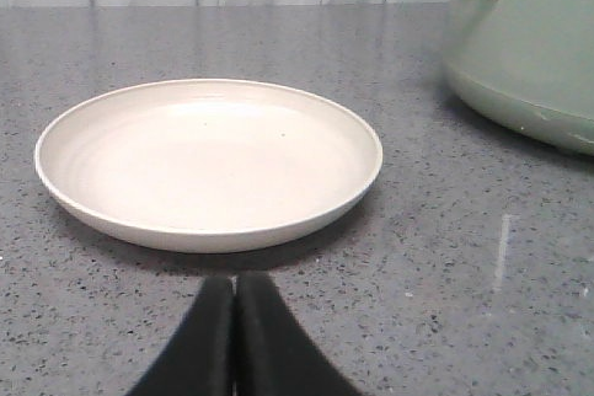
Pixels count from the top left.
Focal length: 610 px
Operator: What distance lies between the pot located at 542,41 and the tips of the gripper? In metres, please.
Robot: About 0.319 metres
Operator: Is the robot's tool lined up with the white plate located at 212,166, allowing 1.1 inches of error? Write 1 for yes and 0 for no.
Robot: 0
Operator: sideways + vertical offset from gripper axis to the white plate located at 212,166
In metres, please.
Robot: 0.008 metres left; 0.065 metres down
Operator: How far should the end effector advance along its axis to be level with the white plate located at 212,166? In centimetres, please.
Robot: About 24.0 centimetres
